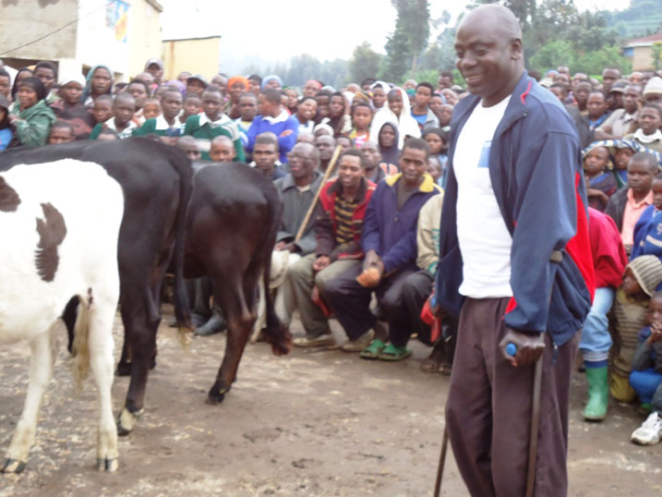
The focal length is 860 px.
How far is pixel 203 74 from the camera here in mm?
26688

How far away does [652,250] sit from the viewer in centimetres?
609

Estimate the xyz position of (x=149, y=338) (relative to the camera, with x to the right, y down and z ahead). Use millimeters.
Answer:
(-1120, 554, 5305)

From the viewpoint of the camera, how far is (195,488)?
4355 millimetres

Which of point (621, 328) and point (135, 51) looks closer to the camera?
point (621, 328)

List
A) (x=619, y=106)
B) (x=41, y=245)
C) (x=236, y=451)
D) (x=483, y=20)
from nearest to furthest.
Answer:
(x=483, y=20) → (x=41, y=245) → (x=236, y=451) → (x=619, y=106)

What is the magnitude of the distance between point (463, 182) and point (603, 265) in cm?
316

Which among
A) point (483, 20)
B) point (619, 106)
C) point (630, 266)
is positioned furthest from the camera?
point (619, 106)

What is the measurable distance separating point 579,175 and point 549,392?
2.52 ft

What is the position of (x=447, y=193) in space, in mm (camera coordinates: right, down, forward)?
(462, -218, 3422)

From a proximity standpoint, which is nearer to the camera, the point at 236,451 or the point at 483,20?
the point at 483,20

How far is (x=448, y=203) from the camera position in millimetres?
3400

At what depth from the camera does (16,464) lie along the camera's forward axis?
4383mm

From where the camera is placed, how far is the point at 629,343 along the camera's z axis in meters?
6.02

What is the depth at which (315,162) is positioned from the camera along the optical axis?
26.0 ft

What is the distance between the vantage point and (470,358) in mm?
3227

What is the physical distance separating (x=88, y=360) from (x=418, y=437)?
2045mm

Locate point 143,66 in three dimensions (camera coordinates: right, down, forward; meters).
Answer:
(-5.25, -5.08, 24.14)

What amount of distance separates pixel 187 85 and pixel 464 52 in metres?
9.51

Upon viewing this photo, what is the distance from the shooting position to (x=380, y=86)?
42.3 ft

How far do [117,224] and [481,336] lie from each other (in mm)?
2247

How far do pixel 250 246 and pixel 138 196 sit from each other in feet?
4.31

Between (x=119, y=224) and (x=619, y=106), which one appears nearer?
(x=119, y=224)
